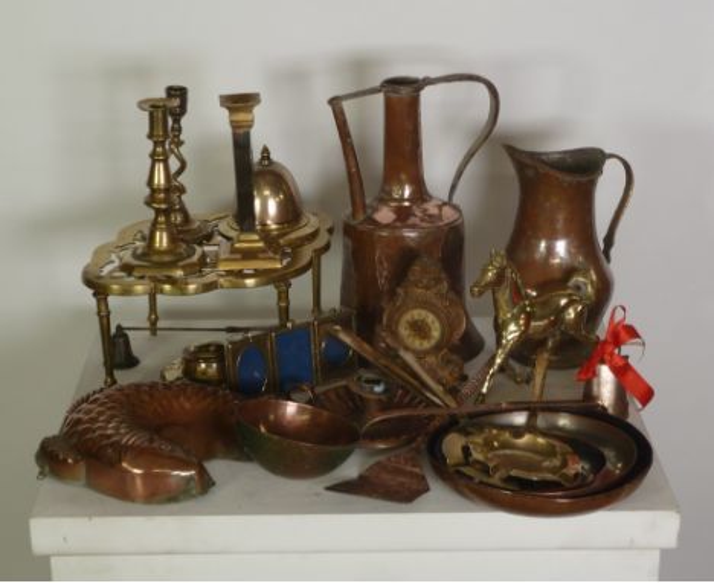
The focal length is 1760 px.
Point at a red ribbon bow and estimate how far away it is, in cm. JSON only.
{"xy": [617, 359], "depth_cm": 205.6}
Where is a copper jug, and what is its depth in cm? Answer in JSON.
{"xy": [403, 208], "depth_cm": 217.3}
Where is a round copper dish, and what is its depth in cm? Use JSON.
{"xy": [574, 431], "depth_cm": 203.9}
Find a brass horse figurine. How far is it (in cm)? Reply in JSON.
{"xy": [531, 315], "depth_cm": 207.2}
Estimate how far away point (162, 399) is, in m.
2.039
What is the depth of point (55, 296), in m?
2.509
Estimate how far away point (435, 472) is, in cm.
195.8
